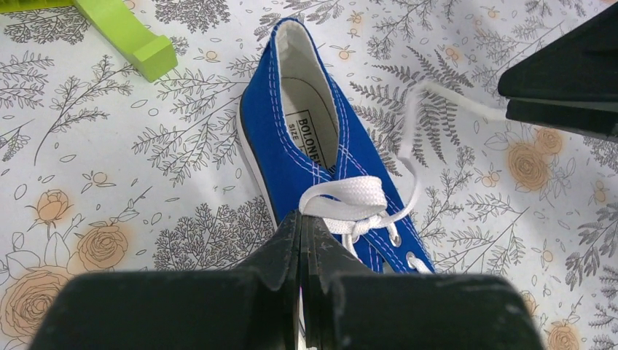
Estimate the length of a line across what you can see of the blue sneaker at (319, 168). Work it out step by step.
Actual size ≈ 7.3 cm
Edges: (266, 201), (369, 138)
Apparent size = sqrt((369 - 266)^2 + (201 - 138)^2) = 121 px
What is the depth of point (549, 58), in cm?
14.7
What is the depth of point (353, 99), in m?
0.255
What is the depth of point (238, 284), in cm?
3.3
